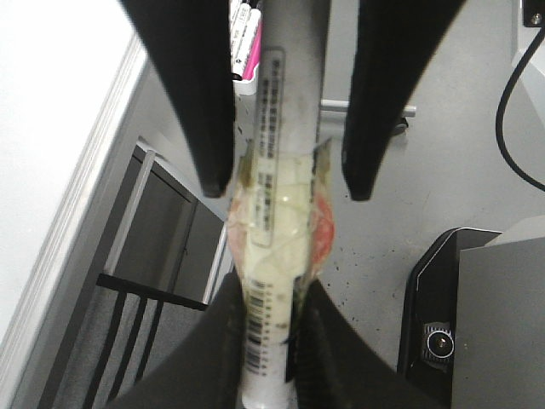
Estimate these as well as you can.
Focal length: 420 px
The image puts point (305, 135) at a depth of 9 centimeters.
Looking through the camera, point (260, 108) is about 9 centimeters away.
The z-distance from the camera to point (143, 371) is 47 centimeters.
Point (298, 314) is at a depth of 10 centimeters.
The camera is separated from point (317, 290) by 10 centimeters.
In this image, the depth of point (476, 30) is roughly 124 centimeters.
Along the camera's viewing axis, point (378, 82) is 8 centimeters out.
